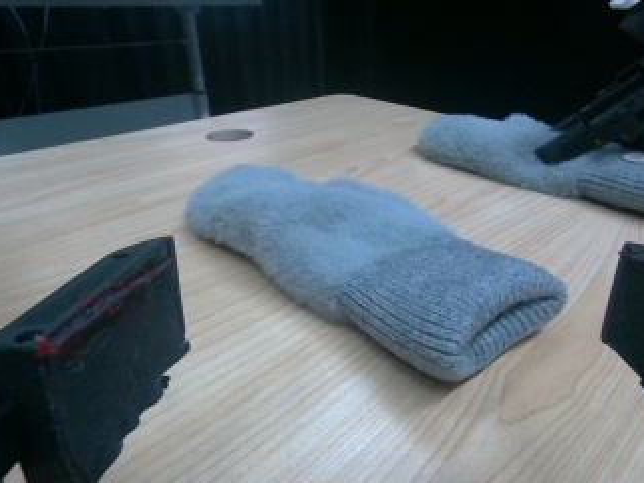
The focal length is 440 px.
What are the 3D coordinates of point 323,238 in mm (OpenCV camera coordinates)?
(1, -2, 223)

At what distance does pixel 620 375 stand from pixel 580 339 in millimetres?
23

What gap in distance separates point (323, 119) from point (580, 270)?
36.8 cm

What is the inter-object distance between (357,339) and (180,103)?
1.393 metres

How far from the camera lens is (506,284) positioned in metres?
0.169

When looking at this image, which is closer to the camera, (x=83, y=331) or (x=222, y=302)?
(x=83, y=331)

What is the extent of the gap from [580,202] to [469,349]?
221 millimetres

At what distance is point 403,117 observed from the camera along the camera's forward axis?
1.781ft

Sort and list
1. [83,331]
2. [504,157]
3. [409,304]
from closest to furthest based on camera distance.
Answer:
[83,331] < [409,304] < [504,157]

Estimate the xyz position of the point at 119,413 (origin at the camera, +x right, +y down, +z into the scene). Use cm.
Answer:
(-3.3, 2.8, 7.3)

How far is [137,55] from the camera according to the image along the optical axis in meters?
1.356

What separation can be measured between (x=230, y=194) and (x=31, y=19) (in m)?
1.362

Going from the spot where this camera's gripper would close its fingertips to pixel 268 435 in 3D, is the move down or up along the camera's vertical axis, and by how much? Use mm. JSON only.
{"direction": "down", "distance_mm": 60}

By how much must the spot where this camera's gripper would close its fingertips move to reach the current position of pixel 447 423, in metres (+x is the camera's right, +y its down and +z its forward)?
(0.028, 0.058, 0.041)

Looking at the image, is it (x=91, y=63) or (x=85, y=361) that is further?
(x=91, y=63)

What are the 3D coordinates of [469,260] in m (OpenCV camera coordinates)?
(0.063, 0.008, 0.183)

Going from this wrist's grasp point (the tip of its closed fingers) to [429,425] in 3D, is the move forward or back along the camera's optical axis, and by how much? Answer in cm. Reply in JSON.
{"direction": "forward", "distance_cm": 4.1}

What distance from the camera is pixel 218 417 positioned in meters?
0.161

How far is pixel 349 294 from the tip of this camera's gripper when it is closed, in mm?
79

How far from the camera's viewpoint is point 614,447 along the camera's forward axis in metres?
0.141

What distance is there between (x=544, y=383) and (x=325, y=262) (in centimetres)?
10.6

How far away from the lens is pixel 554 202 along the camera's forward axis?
1.048ft

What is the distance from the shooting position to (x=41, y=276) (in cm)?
24.6

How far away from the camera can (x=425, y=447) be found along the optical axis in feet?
0.479

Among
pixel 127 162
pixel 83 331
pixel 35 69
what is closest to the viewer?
pixel 83 331

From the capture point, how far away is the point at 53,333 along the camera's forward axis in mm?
60

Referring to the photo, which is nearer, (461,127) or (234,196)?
(234,196)
